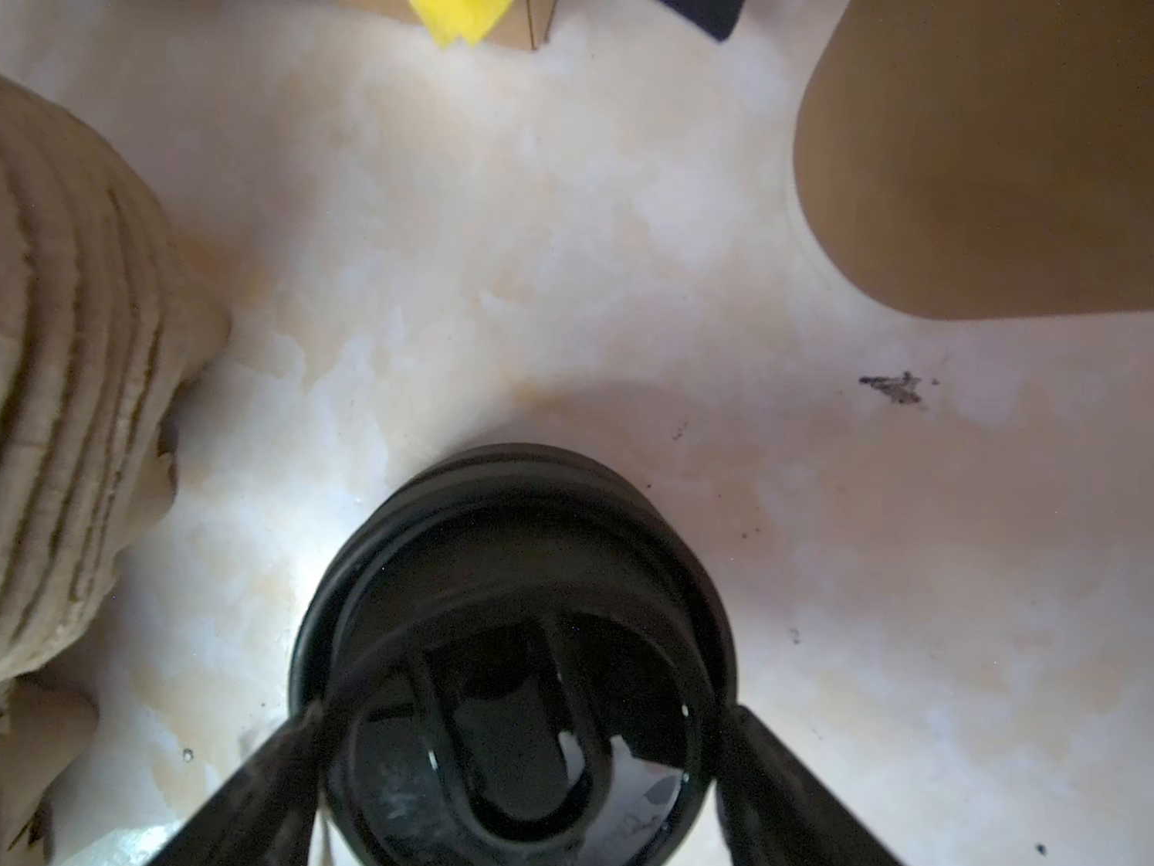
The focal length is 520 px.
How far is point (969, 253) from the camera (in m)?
0.07
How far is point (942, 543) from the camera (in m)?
0.12
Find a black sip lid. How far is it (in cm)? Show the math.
Pixel: (518, 774)
Endpoints: (364, 527), (665, 858)
Apparent span = √((665 − 364)² + (858 − 527)²) = 447 px
True span ≈ 8.1 cm
Depth = focal length × true span / apparent span = 520 × 8.1 / 447 = 9.4 cm
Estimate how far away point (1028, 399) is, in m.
0.12
